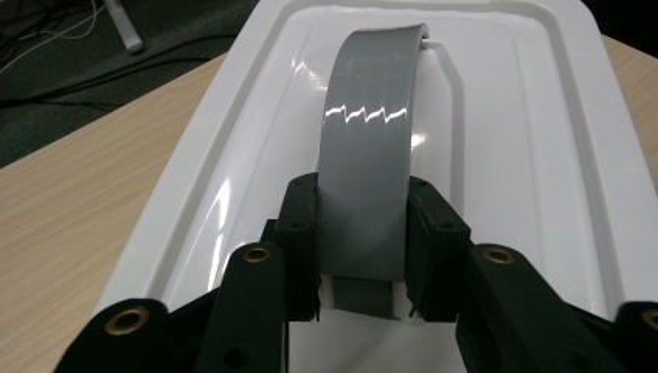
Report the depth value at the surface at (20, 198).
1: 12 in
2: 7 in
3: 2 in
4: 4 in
1: 12 in
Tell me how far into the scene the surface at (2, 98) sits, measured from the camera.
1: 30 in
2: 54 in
2: 54 in
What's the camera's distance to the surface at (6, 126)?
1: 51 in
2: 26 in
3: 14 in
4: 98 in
1: 51 in
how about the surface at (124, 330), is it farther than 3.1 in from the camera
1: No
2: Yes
1: No
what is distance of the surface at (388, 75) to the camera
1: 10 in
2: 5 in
2: 5 in
